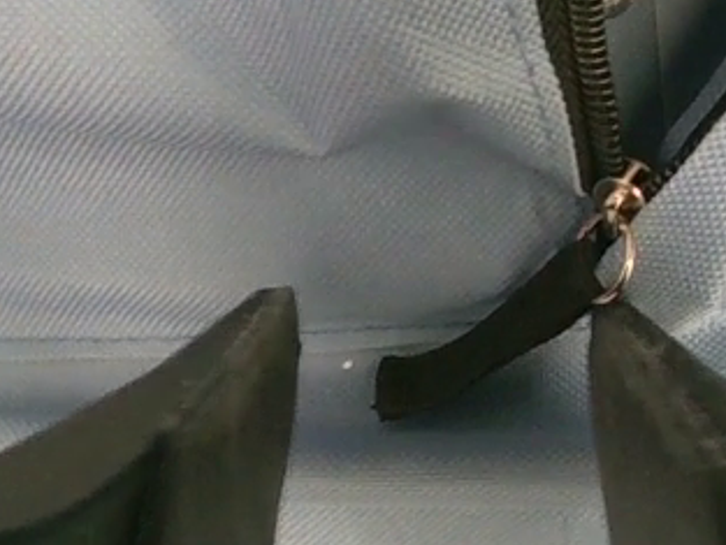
Which is closest to the camera between point <63, 330> and point <295, 230>? -> point <295, 230>
Please tell me the depth of point <513, 471> as seen from the camera. No need to be exact. Spell it out. -> six inches
Along the viewing direction, how far away is point <318, 170>? No need to be exact. Spell it out. -> six inches
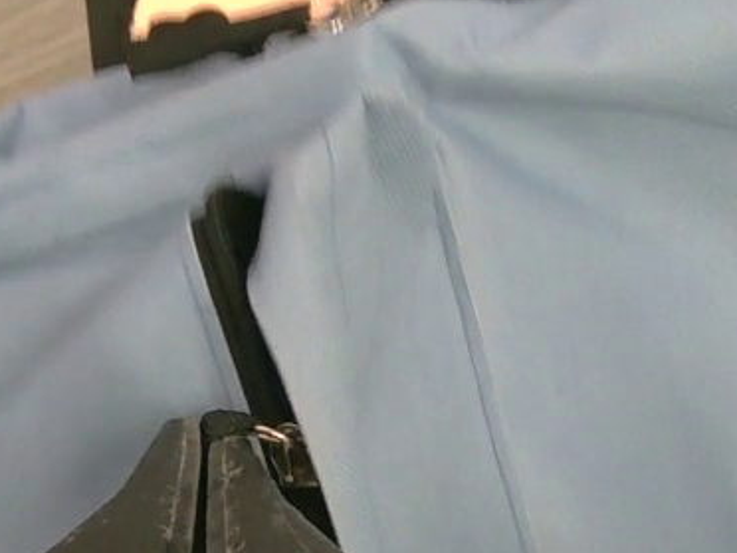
Please tell me the depth of point <341, 419> as seen from the camera. No need to be exact. Spell it out. -> seven inches
Along the viewing direction, how far away is point <395, 113>? No need to be exact. Spell it out. -> eight inches
